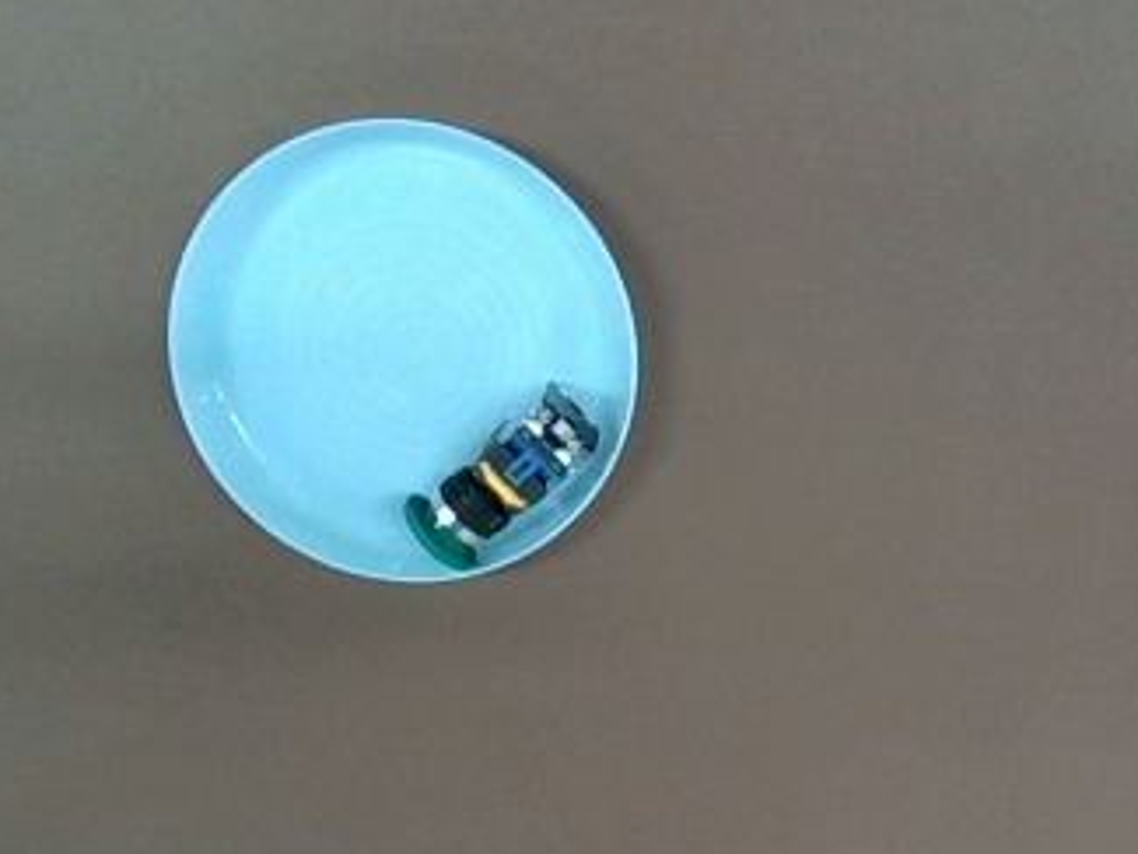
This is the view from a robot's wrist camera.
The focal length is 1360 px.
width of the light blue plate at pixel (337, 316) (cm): 18.8
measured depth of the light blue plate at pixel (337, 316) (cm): 55.0
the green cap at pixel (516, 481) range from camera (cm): 53.1
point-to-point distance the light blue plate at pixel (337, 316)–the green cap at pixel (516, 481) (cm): 10.3
